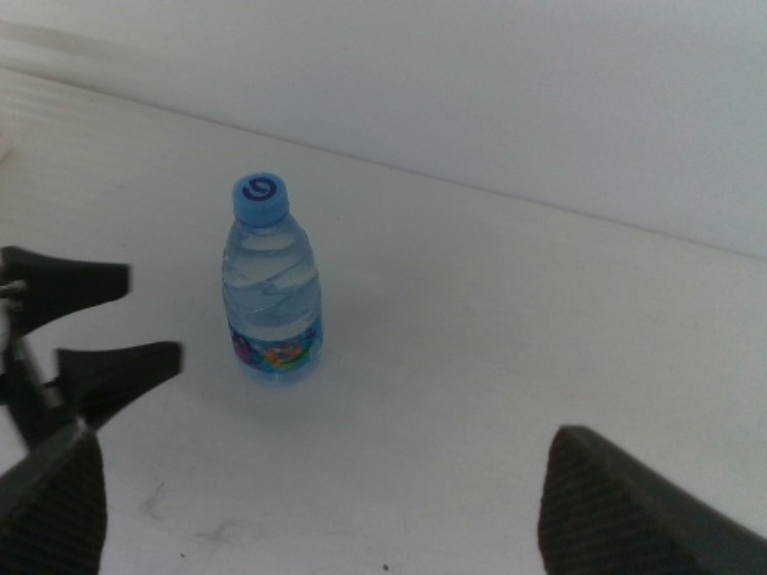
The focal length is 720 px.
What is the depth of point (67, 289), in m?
0.426
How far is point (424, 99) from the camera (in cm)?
61.1
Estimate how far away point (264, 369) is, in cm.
50.2
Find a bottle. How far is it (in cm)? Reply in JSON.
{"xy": [270, 272], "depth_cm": 43.1}
